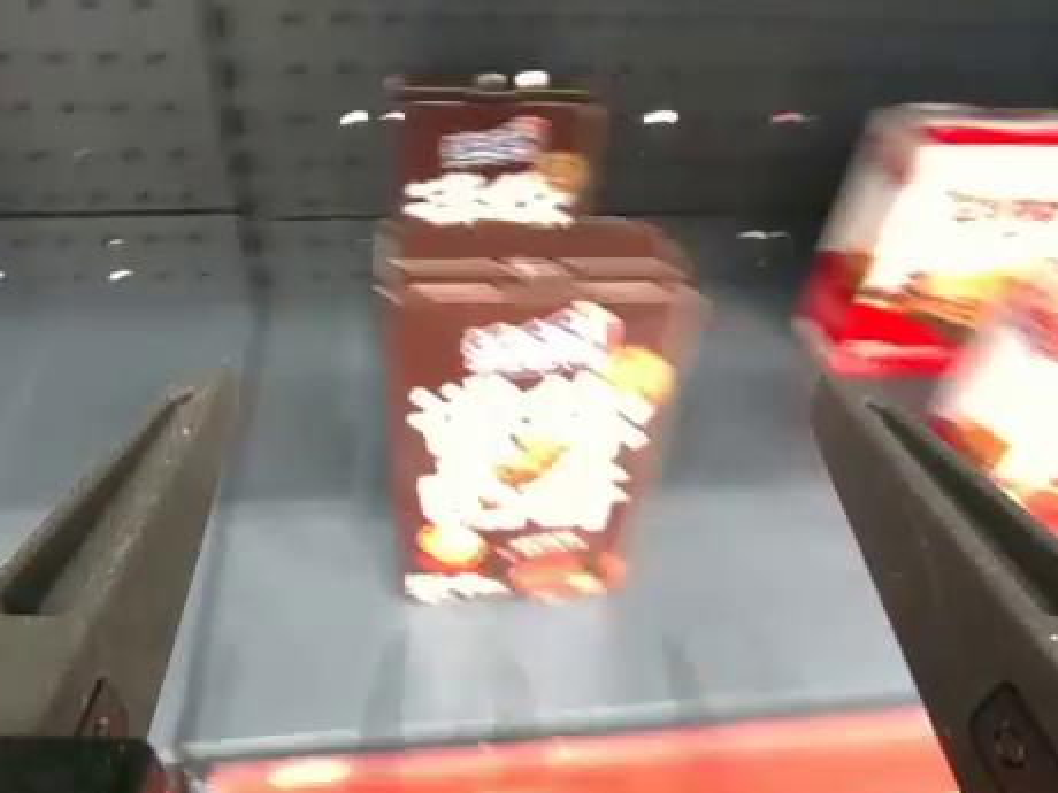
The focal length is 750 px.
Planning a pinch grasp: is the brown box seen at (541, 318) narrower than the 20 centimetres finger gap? yes
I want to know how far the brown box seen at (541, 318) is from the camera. around 22 centimetres
